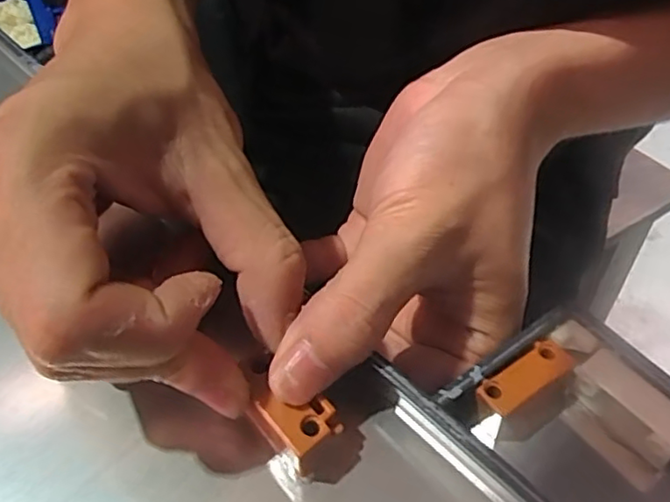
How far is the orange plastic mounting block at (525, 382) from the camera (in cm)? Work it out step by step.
Edges: (487, 406), (565, 349)
Real size ~ 3.0 cm
Size in the image = sqrt((565 - 487)**2 + (406 - 349)**2) = 97 px
Focal length ~ 580 px
Depth = focal length * real size / size in the image = 580 * 3.0 / 97 = 17.9 cm
